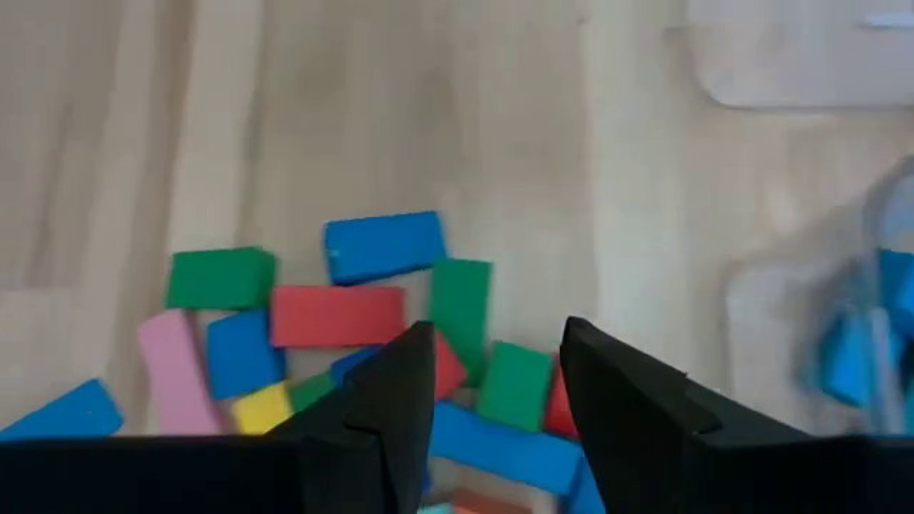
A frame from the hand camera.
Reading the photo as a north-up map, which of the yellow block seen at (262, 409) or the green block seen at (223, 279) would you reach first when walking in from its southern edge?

the yellow block

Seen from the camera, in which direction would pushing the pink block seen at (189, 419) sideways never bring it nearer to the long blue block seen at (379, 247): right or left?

left

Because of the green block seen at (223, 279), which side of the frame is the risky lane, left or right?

left

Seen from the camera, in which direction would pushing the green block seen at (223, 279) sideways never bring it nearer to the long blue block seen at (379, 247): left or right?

left

